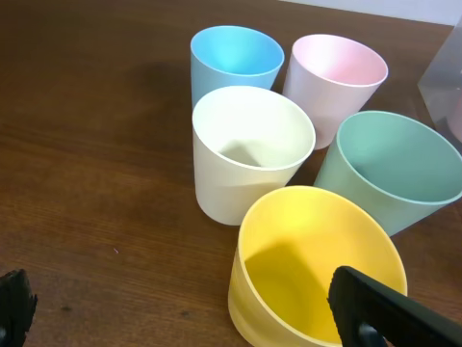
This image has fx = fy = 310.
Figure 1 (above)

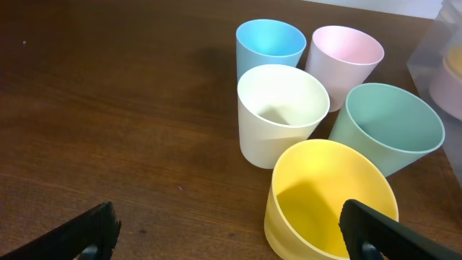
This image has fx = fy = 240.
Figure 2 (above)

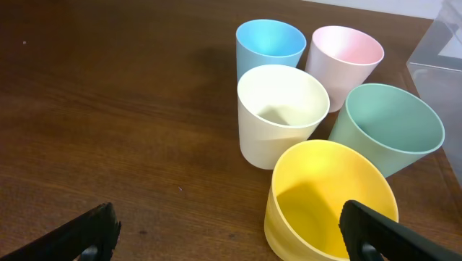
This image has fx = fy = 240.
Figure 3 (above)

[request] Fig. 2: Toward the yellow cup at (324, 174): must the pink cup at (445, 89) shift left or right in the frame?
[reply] Left.
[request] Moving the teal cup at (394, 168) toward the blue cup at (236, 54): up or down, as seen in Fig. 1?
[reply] Up.
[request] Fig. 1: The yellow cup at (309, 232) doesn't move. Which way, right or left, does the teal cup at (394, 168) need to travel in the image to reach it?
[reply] Left.
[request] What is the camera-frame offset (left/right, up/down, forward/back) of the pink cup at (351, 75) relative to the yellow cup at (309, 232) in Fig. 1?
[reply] 76 millimeters right, then 123 millimeters up, then 95 millimeters forward.
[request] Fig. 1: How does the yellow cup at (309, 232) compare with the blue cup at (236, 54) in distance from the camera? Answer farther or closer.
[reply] Closer.
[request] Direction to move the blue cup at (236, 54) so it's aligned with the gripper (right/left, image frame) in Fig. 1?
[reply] Left.
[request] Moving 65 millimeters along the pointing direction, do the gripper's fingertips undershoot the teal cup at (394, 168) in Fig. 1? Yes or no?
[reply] Yes.
